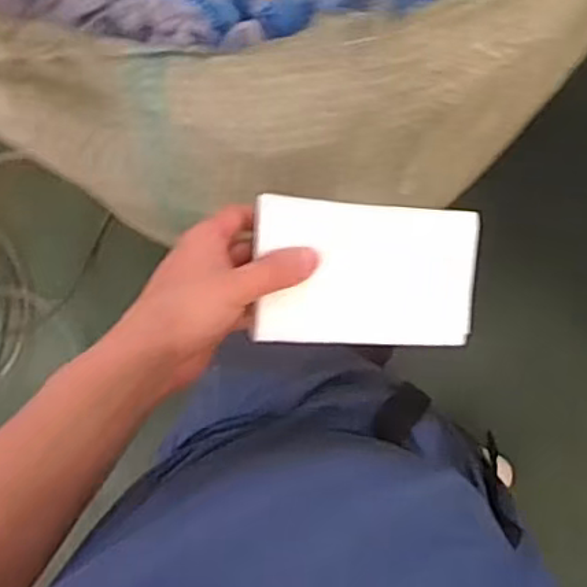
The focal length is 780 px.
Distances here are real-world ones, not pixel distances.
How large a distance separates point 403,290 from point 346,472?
0.123 metres

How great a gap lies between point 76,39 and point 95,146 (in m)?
0.100

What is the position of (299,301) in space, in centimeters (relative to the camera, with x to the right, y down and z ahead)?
(0.4, 0.5, 48.7)

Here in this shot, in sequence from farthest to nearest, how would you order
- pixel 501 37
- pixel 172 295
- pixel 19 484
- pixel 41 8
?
pixel 41 8 → pixel 501 37 → pixel 172 295 → pixel 19 484

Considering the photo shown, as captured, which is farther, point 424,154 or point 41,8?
point 41,8

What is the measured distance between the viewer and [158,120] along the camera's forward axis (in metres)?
0.738

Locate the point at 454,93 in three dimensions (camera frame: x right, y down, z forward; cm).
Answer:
(14.3, -17.7, 67.6)

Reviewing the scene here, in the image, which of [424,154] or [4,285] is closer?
[424,154]

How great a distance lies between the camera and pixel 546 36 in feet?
2.114

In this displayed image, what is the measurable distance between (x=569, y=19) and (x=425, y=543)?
0.450 m

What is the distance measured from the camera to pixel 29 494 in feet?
1.370

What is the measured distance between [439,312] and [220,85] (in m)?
0.326

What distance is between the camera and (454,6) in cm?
63.1

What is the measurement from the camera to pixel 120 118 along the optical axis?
749 millimetres

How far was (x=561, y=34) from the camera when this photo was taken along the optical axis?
0.650 meters

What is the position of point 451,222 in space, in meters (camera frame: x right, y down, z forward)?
(0.101, -0.045, 0.491)

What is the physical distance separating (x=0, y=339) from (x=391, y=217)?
1336mm

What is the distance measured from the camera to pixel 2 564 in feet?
1.340

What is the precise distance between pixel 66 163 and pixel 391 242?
408mm

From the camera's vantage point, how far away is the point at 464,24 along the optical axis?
2.077 feet

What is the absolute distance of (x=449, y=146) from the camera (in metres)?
0.753

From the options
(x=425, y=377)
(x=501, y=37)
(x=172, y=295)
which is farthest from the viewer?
(x=425, y=377)

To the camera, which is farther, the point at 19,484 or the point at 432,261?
the point at 432,261
